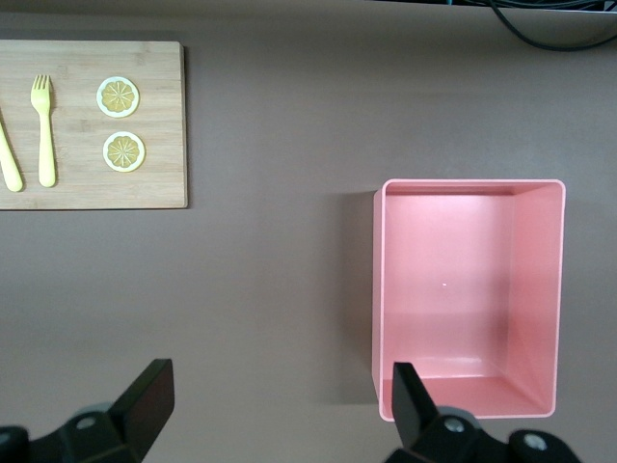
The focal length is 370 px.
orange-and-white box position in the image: orange-and-white box not visible
can see the bin: yes
